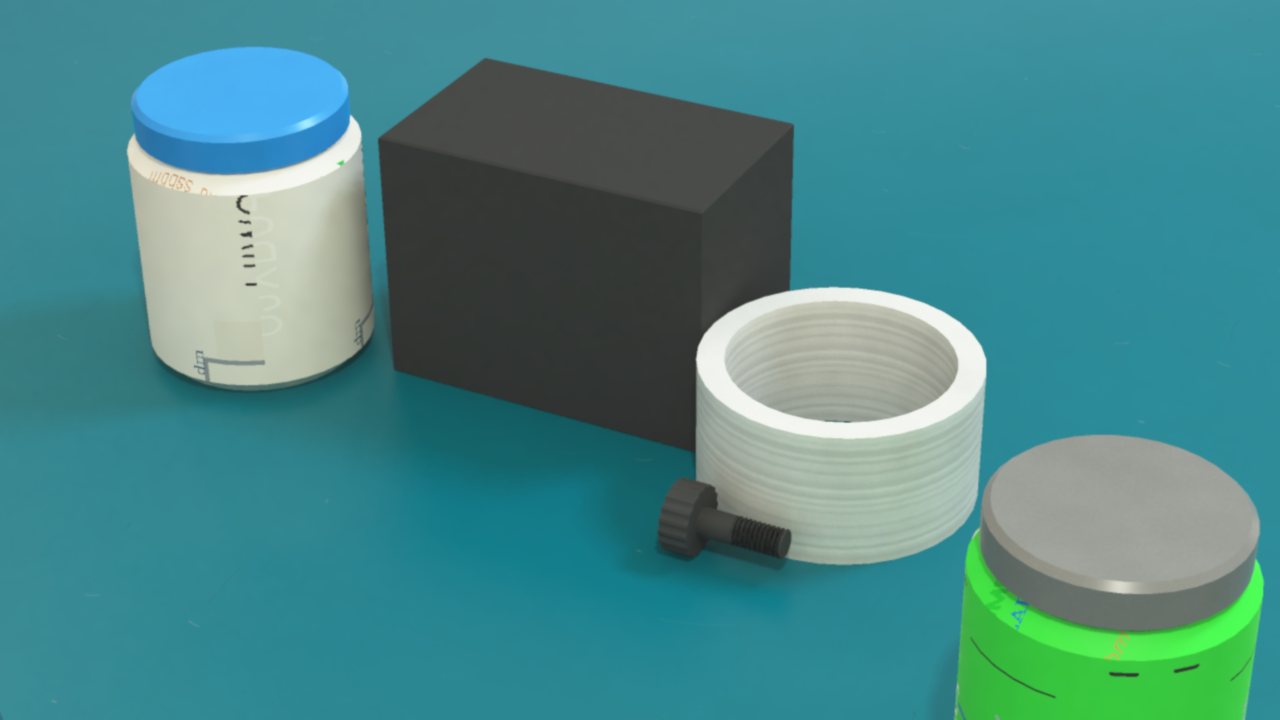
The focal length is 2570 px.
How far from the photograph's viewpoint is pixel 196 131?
33.82 inches

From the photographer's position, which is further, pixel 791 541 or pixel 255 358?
pixel 255 358

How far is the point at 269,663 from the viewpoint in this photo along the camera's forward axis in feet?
2.55

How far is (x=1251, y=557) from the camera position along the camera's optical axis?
0.63 meters

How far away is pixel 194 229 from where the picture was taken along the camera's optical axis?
872 mm

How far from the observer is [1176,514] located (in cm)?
64.3

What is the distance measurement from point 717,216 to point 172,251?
19.2 centimetres

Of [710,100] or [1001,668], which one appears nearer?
[1001,668]

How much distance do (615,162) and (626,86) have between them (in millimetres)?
273

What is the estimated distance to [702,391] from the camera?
82.5 cm

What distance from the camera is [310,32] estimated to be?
1173 millimetres

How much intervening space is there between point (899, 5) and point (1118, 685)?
0.61 meters

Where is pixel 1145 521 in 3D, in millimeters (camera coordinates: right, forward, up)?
(126, 641, -40)

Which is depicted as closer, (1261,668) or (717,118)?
(1261,668)

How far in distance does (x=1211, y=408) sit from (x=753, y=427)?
0.19 metres

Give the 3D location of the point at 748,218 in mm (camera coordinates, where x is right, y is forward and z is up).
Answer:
(36, 860, 47)

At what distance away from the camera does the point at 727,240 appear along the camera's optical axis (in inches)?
33.39

